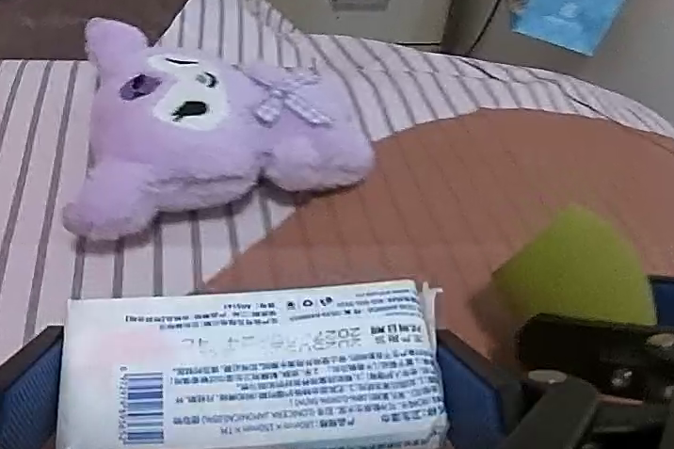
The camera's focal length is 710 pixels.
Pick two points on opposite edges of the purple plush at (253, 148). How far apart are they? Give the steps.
Real span ≈ 10.0 cm
Opposite edges: (91, 128), (373, 163)
Span in the image = sqrt((373 - 91)^2 + (163 - 128)^2) = 284 px
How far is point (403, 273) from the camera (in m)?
0.224
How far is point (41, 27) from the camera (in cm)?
39.4
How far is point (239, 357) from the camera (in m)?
0.132
